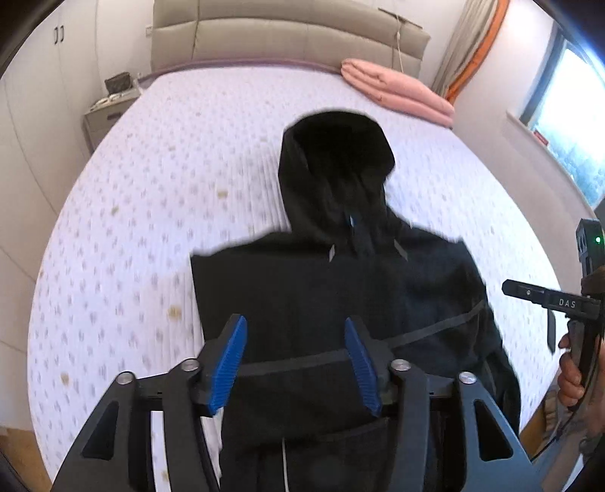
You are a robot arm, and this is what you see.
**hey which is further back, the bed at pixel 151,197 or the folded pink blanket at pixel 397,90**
the folded pink blanket

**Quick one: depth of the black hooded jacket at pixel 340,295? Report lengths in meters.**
0.288 m

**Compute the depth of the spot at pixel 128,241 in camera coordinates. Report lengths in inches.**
12.0 in

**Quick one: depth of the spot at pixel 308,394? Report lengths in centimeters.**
22.2 cm

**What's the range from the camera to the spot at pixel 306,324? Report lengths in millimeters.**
260 mm

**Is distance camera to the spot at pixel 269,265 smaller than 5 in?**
no

